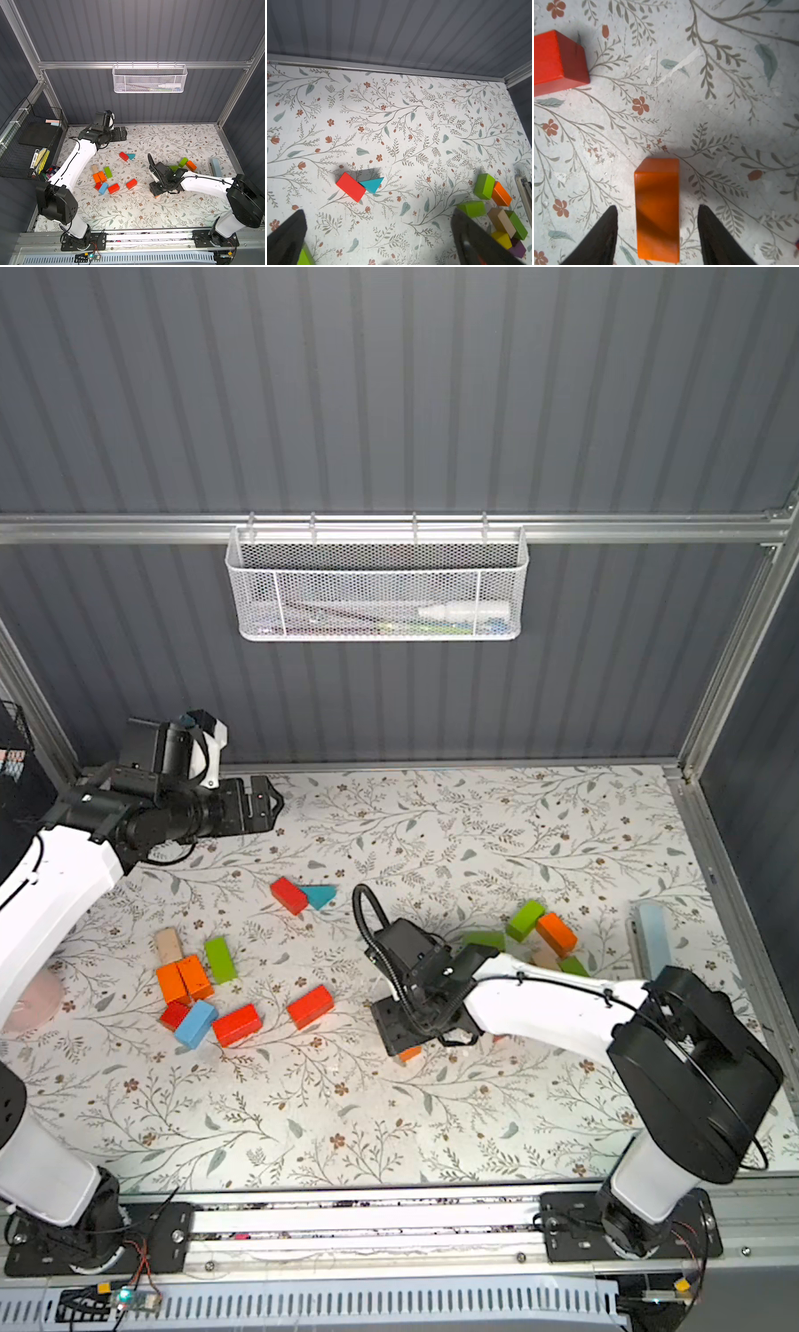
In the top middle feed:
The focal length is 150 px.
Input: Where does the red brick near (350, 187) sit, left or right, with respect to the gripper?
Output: Left.
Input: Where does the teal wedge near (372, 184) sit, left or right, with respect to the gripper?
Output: Left.
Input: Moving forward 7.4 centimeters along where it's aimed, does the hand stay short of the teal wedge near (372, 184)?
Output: Yep.
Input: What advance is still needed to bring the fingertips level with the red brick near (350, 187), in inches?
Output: Around 6.3 inches.
